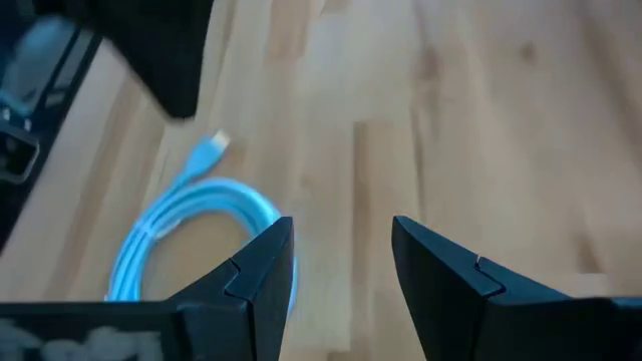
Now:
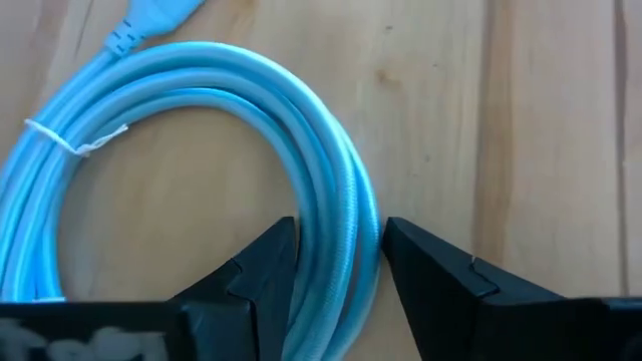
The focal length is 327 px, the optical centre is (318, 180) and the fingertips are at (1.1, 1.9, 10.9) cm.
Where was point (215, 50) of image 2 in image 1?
[223, 182]
